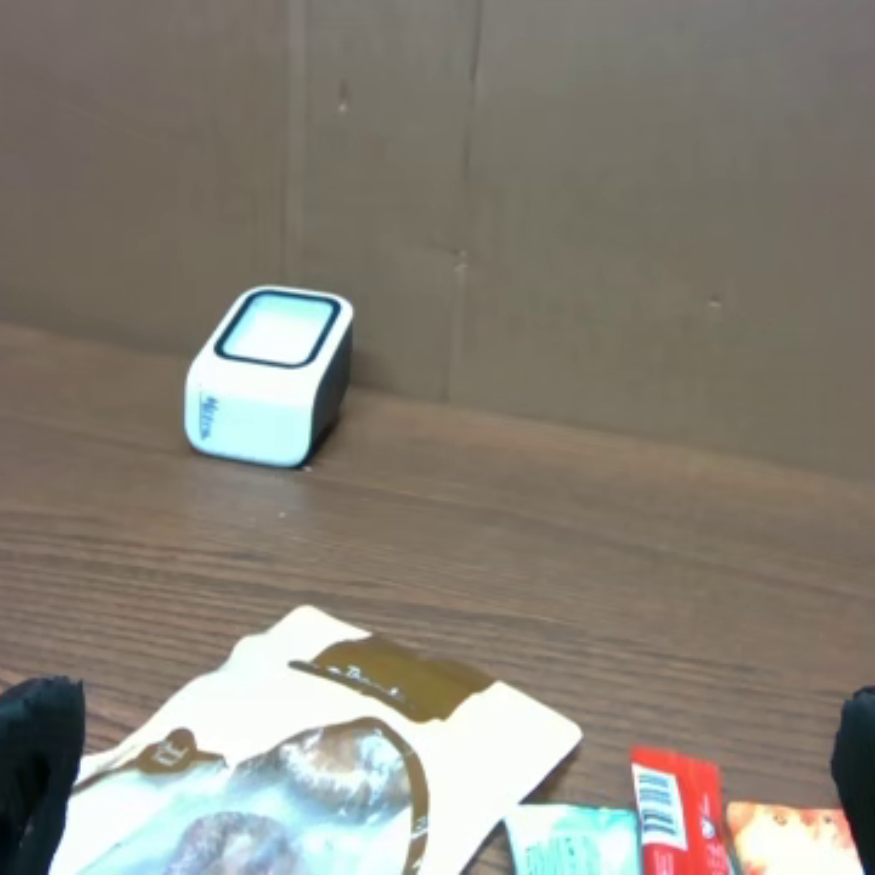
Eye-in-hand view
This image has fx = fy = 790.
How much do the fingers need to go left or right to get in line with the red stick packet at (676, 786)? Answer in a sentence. The TCP must translate sideways to align with the red stick packet at (676, 786), by 7.5 centimeters to the right.
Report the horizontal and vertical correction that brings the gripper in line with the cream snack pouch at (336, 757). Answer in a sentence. To face the cream snack pouch at (336, 757) head-on, the hand should translate 4.6 centimeters to the left and 15.3 centimeters down.
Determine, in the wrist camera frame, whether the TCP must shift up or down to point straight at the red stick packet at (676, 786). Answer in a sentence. Aiming the end effector at the red stick packet at (676, 786) requires, in the camera image, a move down.
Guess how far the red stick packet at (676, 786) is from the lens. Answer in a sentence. The camera sees the red stick packet at (676, 786) at a depth of 27.6 centimeters.
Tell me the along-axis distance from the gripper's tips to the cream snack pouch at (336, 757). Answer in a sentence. Ignoring sideways offset, the cream snack pouch at (336, 757) is ahead of the fingertips along the tool axis by 13.8 centimeters.
